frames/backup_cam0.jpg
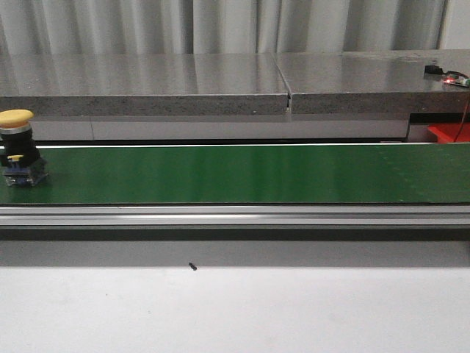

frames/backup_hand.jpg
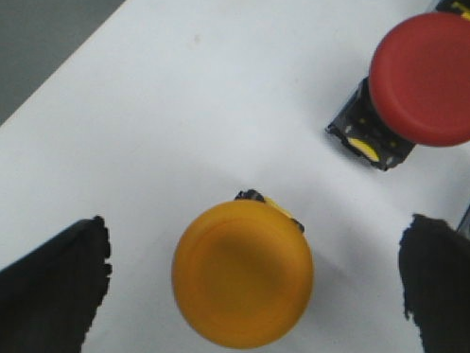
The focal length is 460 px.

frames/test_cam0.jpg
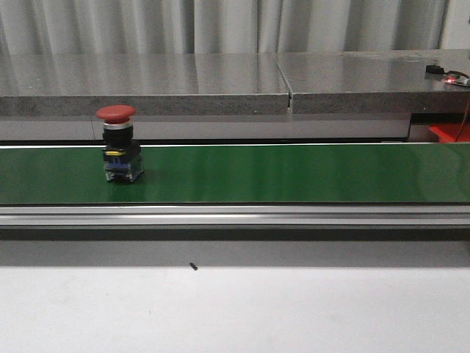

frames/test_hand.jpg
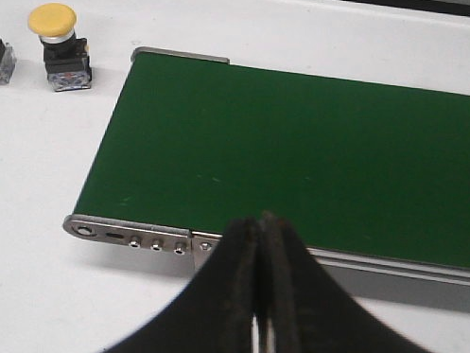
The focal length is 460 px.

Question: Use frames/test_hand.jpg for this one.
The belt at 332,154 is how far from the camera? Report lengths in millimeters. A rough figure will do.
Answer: 331 mm

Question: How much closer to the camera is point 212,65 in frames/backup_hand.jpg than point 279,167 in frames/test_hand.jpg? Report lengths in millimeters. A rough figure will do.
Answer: 119 mm

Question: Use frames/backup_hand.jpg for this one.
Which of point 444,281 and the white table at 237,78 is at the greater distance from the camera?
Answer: the white table at 237,78

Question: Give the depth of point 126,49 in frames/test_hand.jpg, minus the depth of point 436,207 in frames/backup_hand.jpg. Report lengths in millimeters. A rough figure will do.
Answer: 276 mm

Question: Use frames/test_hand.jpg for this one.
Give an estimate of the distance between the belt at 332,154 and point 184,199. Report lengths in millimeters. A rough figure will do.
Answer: 110 mm

